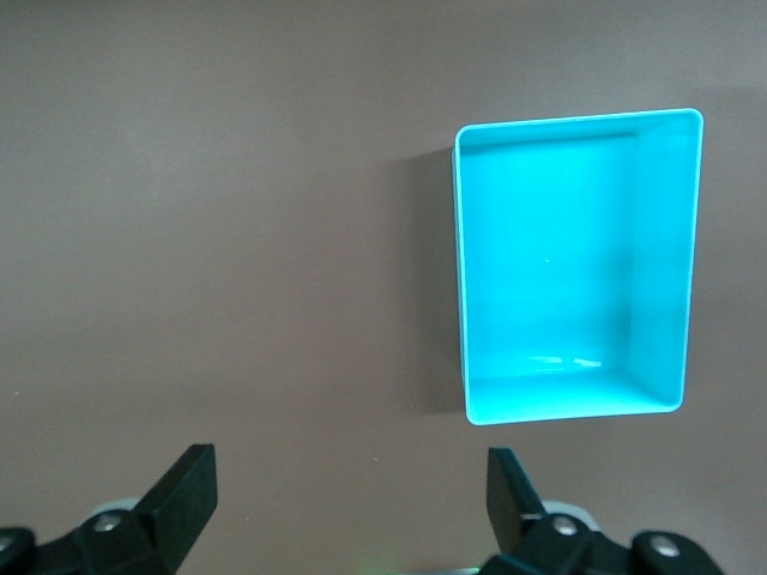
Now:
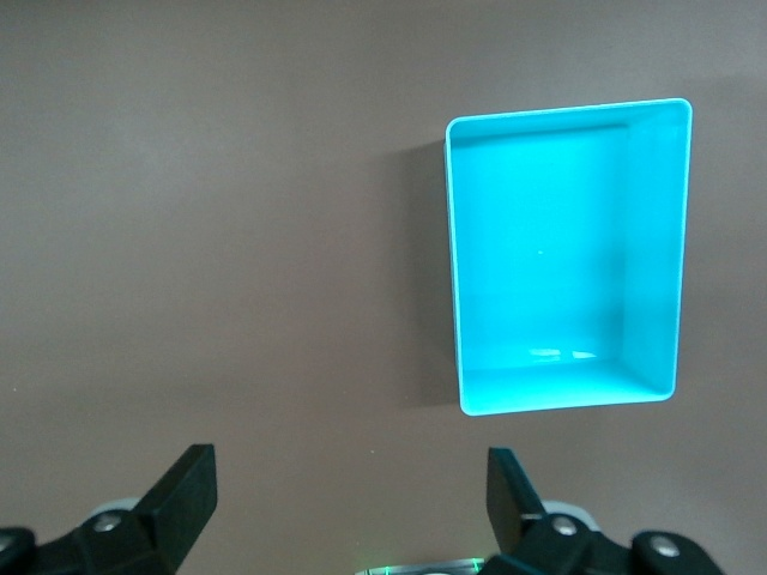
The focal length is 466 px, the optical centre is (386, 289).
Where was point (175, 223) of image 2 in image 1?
[181, 227]
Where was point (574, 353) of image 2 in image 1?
[580, 362]
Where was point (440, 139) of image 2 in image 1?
[448, 146]
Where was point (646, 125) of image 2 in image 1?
[656, 134]
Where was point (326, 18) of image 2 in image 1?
[335, 24]
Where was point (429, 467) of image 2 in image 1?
[433, 476]
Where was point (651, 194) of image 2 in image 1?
[660, 204]
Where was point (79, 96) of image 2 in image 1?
[87, 99]
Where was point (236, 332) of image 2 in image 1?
[241, 337]
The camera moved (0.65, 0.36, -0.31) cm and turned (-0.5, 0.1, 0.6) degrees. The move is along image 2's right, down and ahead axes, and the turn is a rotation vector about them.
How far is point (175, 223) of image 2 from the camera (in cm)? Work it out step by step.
Same point in image 1: (181, 227)
Lens distortion: small
Without the rotation = (181, 227) rotated by (0.5, -0.1, -0.6) degrees = (179, 225)
Parallax in x = 179 - 175 = 4 px, too small to triangulate
Depth ≈ 57.9 cm
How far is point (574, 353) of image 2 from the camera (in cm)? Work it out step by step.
Same point in image 1: (580, 362)
Lens distortion: small
Without the rotation = (580, 362) rotated by (0.5, -0.1, -0.6) degrees = (580, 356)
Parallax in x = 580 - 574 = 6 px, too small to triangulate
Depth ≈ 61.3 cm
